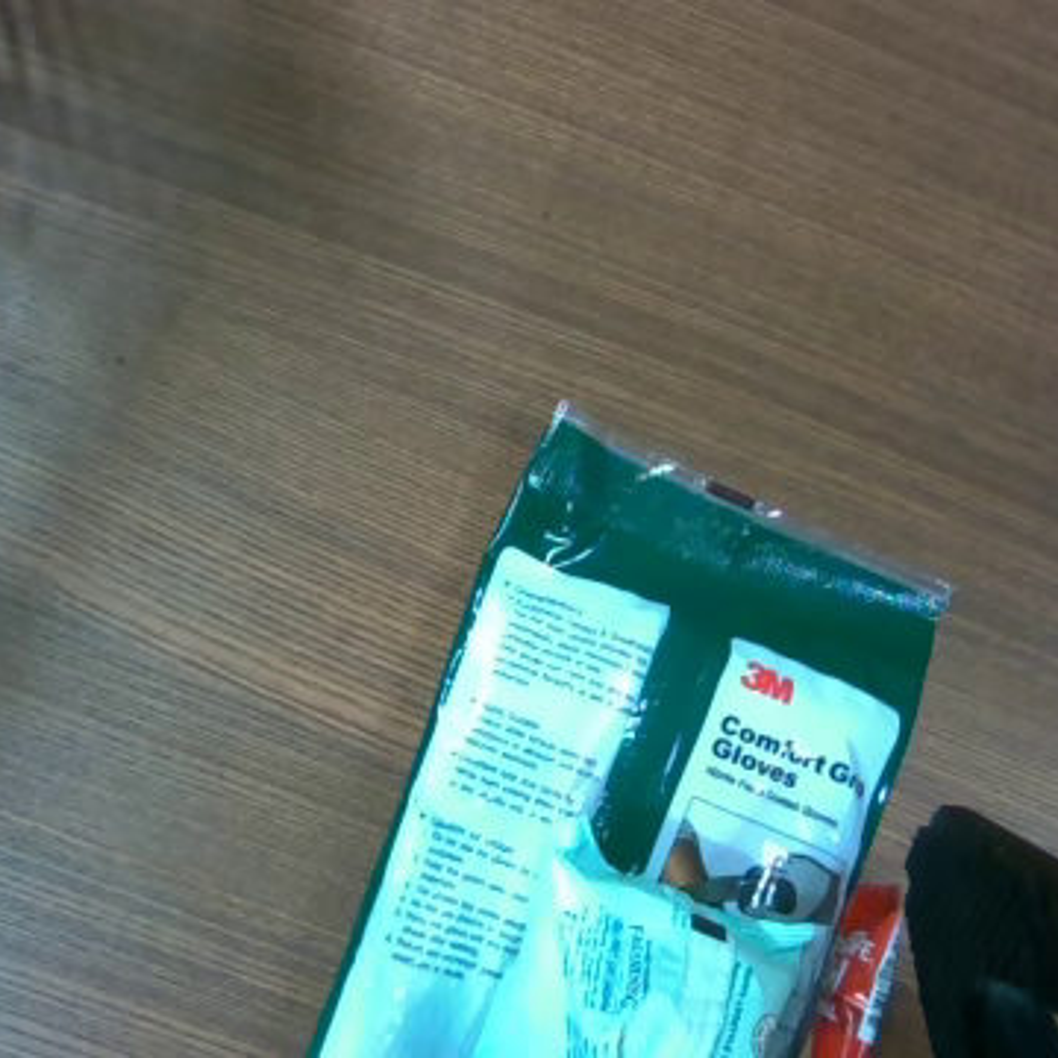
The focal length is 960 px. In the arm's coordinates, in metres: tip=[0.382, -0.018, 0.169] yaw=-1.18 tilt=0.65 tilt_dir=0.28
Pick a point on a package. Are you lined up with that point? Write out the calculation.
Package: pixel (683, 689)
Going straight down, the gripper lands at: (353, 771)
Error right in the image ≈ 0.092 m
Error up in the image ≈ 0.024 m
Image right, in the arm's axes = (cos(yaw), sin(yaw)) = (cos(-1.18), sin(-1.18)) = (0.381, -0.925)
Image up, in the arm's axes = (-sin(yaw), cos(yaw)) = (0.925, 0.381)
Move = error right × image right + error up × image up = 0.092 × (0.381, -0.925) + 0.024 × (0.925, 0.381) = (0.057, -0.076) m
Target = tip + move = (0.382, -0.018) + (0.057, -0.076) = (0.439, -0.094) m
Distance to move = √(0.057² + (-0.076)²) = 0.095 m
Lined up (within 0.02 m)? 0.095 ≥ 0.02, so no
